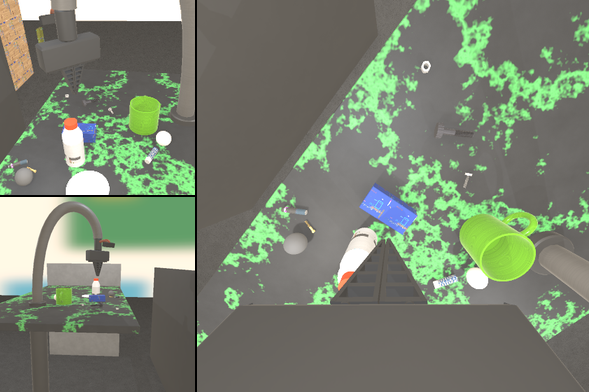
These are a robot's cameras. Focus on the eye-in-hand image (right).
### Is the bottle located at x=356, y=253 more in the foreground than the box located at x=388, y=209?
yep

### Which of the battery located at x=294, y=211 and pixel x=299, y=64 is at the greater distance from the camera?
The more distant is pixel x=299, y=64.

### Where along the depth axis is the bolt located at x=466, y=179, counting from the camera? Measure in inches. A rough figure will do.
Maybe 12 inches.

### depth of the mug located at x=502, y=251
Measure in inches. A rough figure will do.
Roughly 12 inches.

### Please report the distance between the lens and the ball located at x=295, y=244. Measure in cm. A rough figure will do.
Roughly 30 centimetres.

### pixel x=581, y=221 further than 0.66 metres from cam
nope

